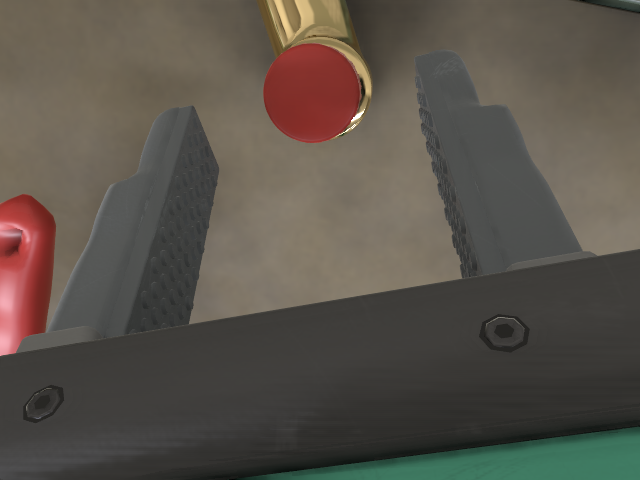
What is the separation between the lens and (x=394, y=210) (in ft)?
0.84

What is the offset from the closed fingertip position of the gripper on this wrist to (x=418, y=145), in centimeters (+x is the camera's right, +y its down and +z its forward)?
(4.3, -0.8, 9.8)

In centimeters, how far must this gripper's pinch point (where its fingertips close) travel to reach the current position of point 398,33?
10.5

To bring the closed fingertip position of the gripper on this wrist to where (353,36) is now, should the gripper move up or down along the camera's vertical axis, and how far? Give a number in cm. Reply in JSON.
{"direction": "up", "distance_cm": 3.9}

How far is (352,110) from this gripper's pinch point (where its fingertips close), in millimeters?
14

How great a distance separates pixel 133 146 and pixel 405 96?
117 mm

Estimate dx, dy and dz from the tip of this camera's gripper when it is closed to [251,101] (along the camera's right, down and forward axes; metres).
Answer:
(-0.026, -0.026, 0.099)

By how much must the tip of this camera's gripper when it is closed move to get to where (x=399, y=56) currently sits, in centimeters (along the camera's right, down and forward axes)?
(3.4, -4.2, 8.9)

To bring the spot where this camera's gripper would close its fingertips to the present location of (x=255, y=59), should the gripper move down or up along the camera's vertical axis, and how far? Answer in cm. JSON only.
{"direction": "up", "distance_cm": 4.2}

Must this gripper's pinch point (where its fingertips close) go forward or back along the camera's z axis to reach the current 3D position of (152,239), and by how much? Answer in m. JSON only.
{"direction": "back", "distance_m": 0.041}

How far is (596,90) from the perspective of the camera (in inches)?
9.27

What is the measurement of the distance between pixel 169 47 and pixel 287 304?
121 millimetres

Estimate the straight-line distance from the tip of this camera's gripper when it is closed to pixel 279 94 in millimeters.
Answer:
14

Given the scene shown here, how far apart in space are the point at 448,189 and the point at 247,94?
0.524 feet

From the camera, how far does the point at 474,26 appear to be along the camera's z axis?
0.23 metres

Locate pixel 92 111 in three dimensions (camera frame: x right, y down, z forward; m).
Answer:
(-0.097, -0.055, 0.255)

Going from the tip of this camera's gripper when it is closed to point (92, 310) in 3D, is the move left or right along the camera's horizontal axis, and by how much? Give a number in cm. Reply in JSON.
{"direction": "left", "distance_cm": 3.4}

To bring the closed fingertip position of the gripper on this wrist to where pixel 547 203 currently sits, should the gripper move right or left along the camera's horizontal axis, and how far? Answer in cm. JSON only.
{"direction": "right", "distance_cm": 3.7}

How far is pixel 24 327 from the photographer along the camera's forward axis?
0.20 meters

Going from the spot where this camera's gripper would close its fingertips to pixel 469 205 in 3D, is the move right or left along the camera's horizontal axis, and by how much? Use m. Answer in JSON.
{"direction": "right", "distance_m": 0.026}
